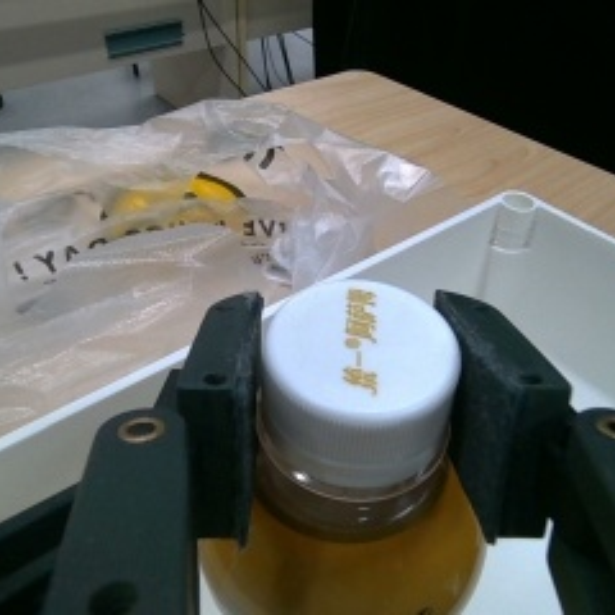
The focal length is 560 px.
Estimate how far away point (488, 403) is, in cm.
7.6
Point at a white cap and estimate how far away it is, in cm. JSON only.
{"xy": [370, 418], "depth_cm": 7.0}
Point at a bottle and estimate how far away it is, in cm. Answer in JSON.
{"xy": [367, 544], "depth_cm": 7.8}
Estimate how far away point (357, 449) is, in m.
0.072
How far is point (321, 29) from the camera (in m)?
1.474
